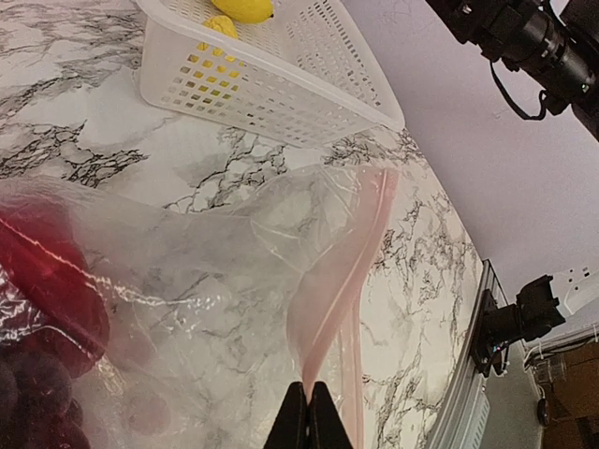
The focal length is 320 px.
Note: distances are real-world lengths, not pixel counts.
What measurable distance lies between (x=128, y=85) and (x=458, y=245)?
0.570 meters

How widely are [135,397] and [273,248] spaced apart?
6.08 inches

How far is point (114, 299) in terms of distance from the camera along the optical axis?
6.30 inches

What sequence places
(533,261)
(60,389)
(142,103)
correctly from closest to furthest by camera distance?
(60,389)
(142,103)
(533,261)

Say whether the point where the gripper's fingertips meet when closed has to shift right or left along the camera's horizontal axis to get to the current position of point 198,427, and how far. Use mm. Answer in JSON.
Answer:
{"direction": "left", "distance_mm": 66}

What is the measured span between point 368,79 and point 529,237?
0.530m

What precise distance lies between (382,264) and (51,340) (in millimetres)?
322

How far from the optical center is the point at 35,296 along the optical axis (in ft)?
0.402

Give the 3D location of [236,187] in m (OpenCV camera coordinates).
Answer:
(-0.058, -0.036, 0.259)

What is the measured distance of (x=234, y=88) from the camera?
0.214 meters

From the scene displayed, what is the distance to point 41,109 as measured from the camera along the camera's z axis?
0.163 meters

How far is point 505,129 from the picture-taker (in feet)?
1.773

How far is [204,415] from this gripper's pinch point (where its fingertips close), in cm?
11.4

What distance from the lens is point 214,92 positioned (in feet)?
0.714

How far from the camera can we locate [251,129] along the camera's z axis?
29.0 cm

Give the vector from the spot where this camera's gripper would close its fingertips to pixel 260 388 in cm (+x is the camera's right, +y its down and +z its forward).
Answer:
(-3.2, 5.6, 10.5)

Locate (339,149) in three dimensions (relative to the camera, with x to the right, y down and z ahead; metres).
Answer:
(0.044, -0.105, 0.397)

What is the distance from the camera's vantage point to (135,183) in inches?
7.82

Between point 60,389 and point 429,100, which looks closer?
point 60,389

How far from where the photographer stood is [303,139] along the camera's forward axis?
0.315 metres

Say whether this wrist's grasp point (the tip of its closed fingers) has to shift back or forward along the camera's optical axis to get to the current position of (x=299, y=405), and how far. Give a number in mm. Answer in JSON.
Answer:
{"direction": "back", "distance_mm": 17}

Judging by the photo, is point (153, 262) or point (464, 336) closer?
point (153, 262)

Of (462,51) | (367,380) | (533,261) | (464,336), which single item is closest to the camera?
(367,380)

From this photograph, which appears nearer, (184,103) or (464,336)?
(184,103)

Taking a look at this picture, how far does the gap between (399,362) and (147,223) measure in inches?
10.77

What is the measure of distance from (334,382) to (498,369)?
0.414m

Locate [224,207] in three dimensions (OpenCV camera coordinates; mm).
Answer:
(-64, -18, 242)
